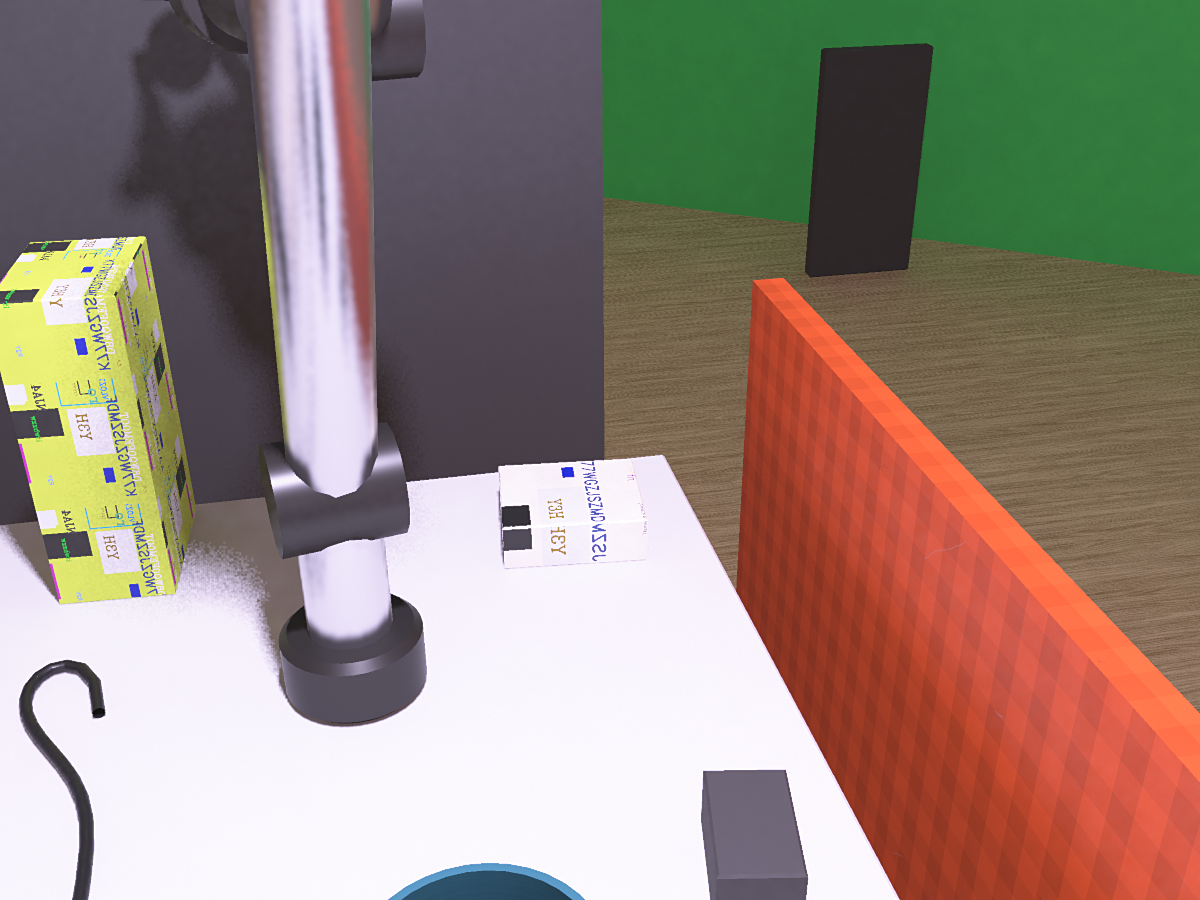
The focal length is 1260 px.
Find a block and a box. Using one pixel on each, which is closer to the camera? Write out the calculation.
Block: at (751, 836), depth: about 48.4 cm
Box: at (572, 513), depth: about 70.2 cm
Compare the depths: 48.4 < 70.2
Closer: block
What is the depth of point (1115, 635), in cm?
46.1
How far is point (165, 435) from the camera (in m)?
0.688
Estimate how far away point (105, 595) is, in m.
0.676
